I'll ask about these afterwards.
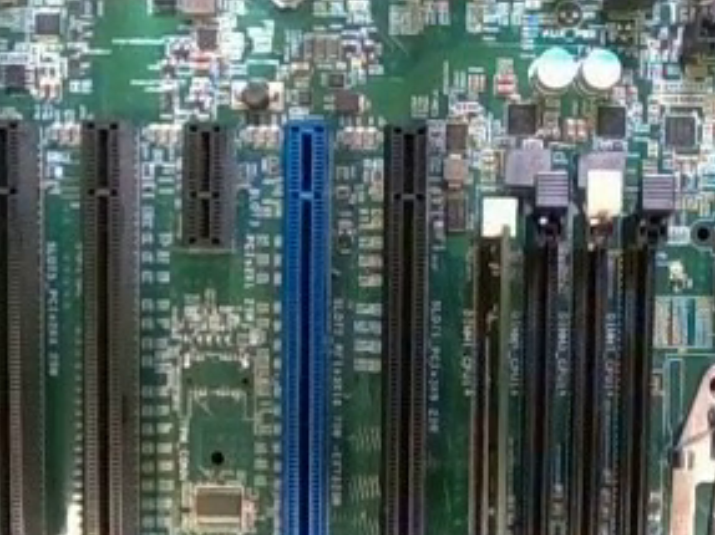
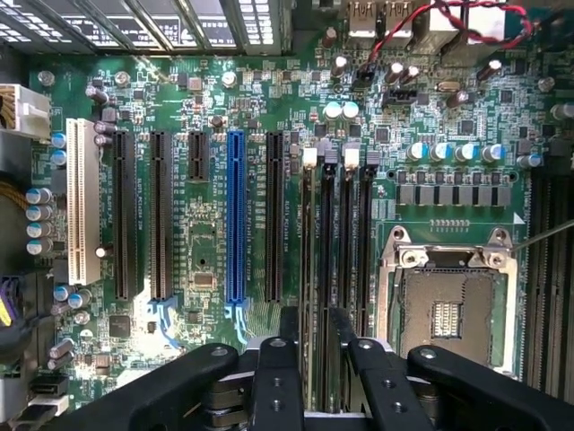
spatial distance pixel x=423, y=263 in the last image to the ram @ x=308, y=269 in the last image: 2.5 inches.
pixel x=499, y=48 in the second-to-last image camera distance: 8.3 inches.
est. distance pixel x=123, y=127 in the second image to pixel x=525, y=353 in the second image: 10.2 inches.
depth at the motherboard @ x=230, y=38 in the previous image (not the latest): 8.4 inches.
